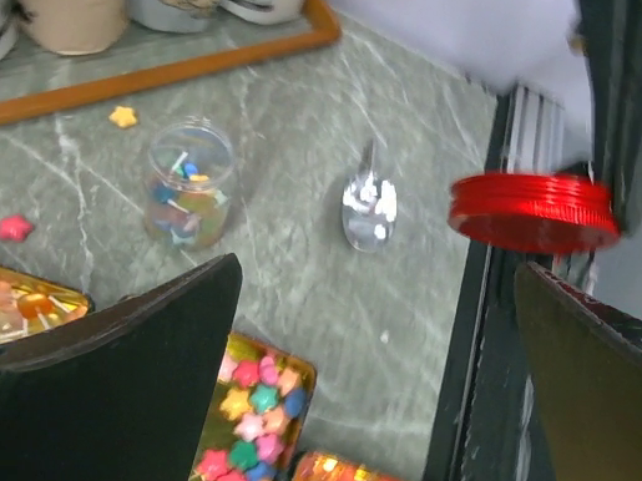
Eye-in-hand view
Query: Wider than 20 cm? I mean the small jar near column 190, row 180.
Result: no
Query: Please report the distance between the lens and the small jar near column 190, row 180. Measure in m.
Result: It's 0.404 m away.
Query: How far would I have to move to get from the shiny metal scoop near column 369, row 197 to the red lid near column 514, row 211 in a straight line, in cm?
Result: Roughly 42.4 cm.
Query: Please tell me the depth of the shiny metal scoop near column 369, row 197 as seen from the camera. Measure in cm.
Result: That's 57.2 cm.
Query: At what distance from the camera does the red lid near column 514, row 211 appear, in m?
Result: The camera is 0.154 m from the red lid near column 514, row 211.
